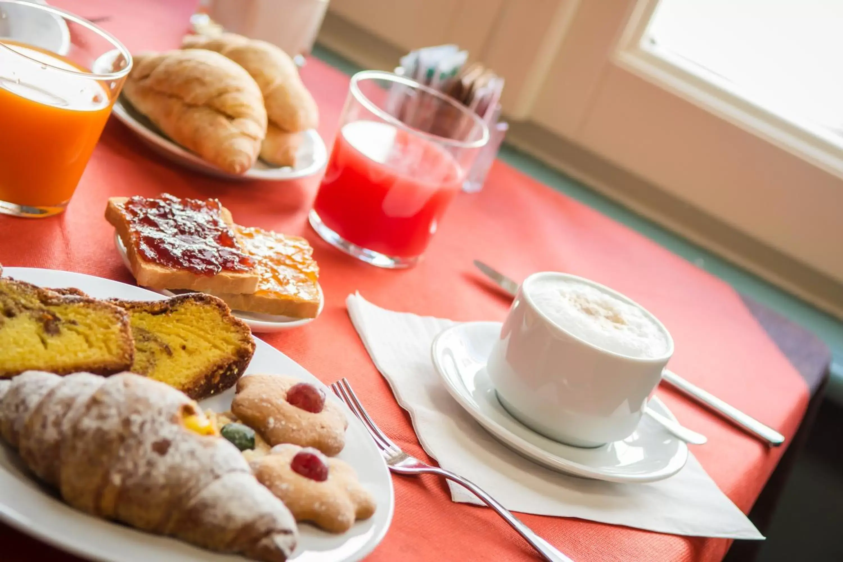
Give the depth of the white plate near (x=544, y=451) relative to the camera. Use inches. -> 25.1 in
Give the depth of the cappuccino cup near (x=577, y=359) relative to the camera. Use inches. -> 24.8 in
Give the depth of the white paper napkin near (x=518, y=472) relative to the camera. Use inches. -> 24.9 in
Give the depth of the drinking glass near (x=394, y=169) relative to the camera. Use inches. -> 30.5 in
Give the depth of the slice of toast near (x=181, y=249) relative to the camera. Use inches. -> 25.0 in
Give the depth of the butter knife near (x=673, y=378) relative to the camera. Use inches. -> 32.1 in
